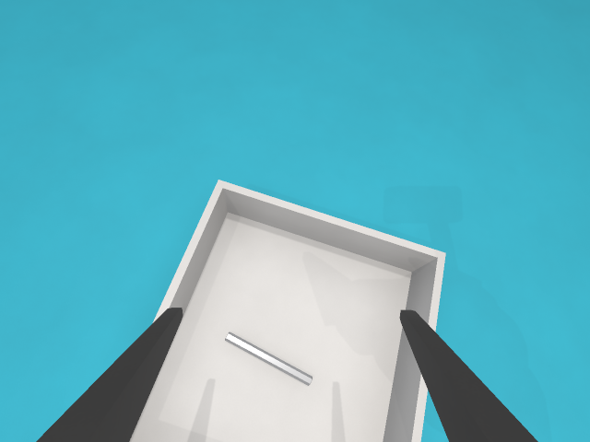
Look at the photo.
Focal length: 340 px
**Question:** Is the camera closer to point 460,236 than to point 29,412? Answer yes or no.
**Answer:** no

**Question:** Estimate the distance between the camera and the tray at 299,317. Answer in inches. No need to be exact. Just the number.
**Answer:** 10

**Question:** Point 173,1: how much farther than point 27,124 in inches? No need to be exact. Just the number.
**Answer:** 3

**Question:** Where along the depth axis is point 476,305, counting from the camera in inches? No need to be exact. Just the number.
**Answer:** 11

